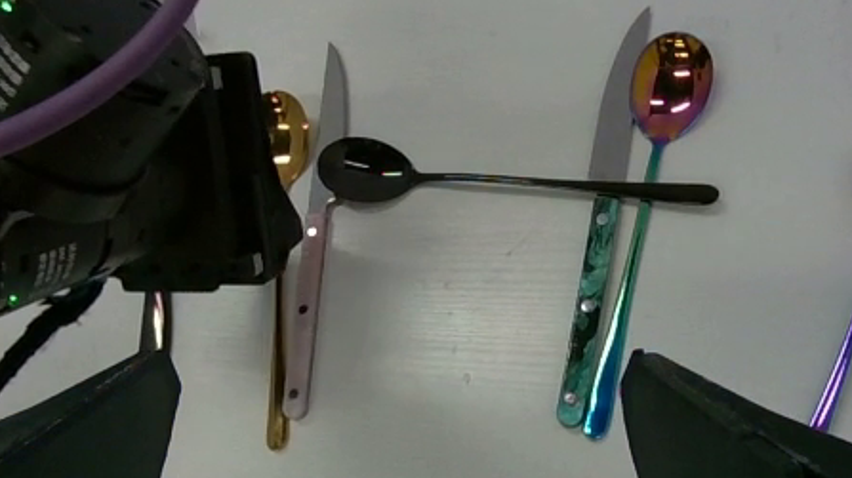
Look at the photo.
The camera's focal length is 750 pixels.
Input: For someone being photographed and looking back at this camera, is the iridescent spoon at (x=671, y=77) on their left or right?
Options: right | left
Output: left
Input: To get the iridescent spoon at (x=671, y=77) out of the picture by the longest sideways route, do I slide it left or right?
Options: right | left
Output: left
Input: If grasping right here misses the teal-handled knife at (x=601, y=258), should the retry be further to the right or left in the camera view?
Options: right | left
Output: right
